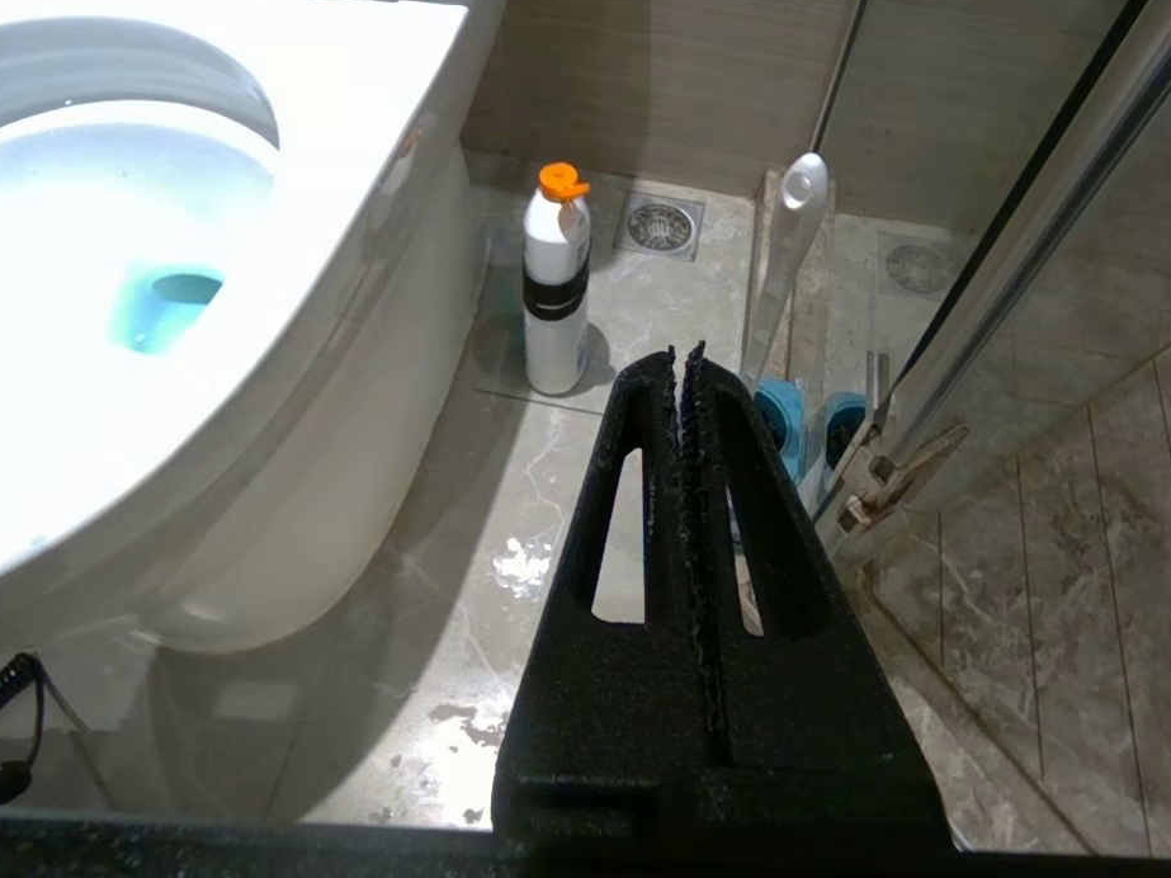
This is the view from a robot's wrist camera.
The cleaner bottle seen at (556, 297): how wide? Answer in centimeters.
6.1 cm

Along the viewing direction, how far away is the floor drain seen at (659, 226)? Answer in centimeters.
101.3 cm

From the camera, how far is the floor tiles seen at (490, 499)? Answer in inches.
31.7 in

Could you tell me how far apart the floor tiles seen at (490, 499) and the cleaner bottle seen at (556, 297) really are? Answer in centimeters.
21.2 cm

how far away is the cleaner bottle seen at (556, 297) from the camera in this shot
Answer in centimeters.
73.5 cm

